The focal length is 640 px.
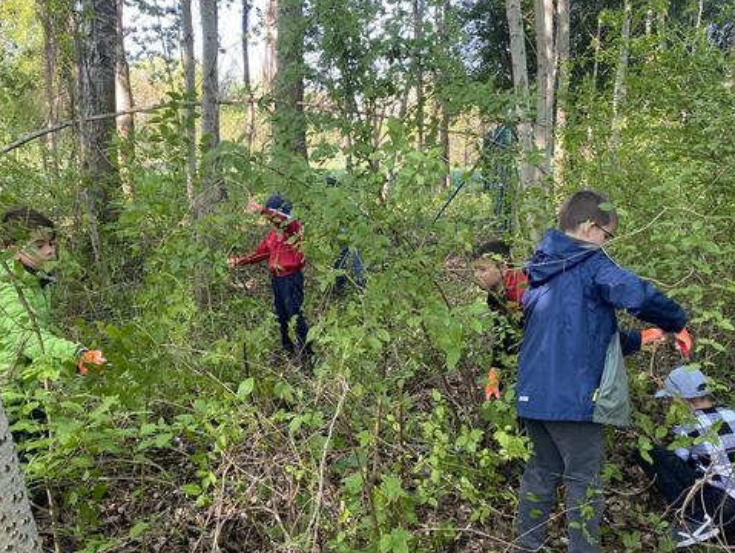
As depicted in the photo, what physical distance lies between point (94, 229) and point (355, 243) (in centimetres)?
277

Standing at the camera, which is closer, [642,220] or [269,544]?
[269,544]

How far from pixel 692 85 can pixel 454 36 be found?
58.3 inches

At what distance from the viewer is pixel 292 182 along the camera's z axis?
2.79 metres

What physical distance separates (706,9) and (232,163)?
22303 mm

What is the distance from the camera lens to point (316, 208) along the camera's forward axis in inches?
105

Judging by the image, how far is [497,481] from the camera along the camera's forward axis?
10.5 feet

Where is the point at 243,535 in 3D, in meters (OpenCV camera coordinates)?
(-0.55, 1.14, 2.80)

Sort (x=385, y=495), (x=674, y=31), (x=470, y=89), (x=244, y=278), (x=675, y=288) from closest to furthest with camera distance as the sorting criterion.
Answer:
1. (x=385, y=495)
2. (x=675, y=288)
3. (x=470, y=89)
4. (x=674, y=31)
5. (x=244, y=278)

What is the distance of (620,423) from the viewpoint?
2581mm

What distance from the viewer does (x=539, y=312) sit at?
2.72 metres

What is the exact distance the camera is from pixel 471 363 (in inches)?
143

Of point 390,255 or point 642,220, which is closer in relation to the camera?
point 390,255

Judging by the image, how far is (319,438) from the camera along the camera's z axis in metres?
2.49

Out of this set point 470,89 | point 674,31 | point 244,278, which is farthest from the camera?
point 244,278

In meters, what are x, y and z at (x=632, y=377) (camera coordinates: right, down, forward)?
(1.33, 0.50, 3.22)

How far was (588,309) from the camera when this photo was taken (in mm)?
2624

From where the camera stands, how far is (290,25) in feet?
11.6

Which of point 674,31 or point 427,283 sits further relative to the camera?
point 674,31

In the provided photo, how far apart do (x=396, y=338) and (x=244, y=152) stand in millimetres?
1071

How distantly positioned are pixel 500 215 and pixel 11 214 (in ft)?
7.60

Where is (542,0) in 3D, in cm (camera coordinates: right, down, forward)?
(209, -330, 766)

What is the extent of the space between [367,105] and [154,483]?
223cm
